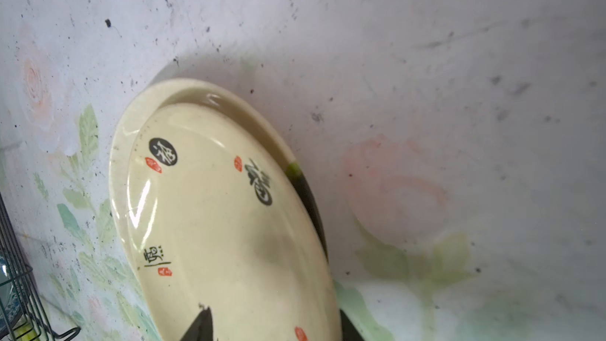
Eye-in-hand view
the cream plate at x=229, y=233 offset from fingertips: Left 1.9 cm / up 1.0 cm / forward 3.9 cm.
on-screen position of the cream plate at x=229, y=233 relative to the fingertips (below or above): Above.
